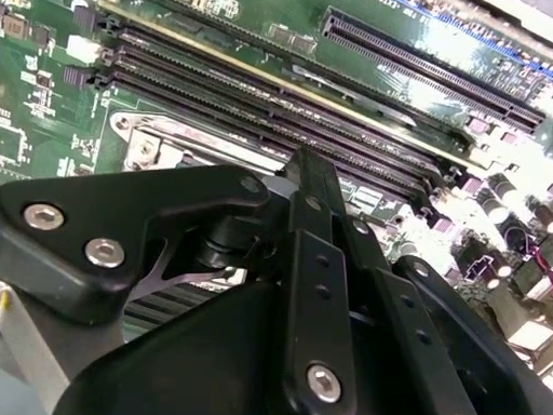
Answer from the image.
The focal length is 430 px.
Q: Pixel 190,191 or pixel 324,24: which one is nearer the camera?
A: Pixel 190,191.
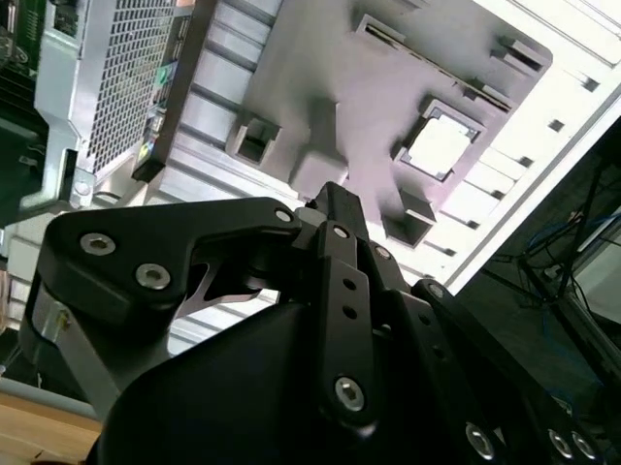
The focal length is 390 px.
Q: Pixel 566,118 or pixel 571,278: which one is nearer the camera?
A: Pixel 566,118.
